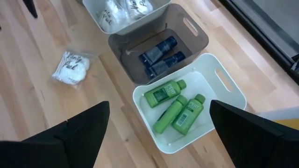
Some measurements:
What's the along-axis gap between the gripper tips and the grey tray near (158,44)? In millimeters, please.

309 mm.

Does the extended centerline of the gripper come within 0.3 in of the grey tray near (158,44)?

Nope.

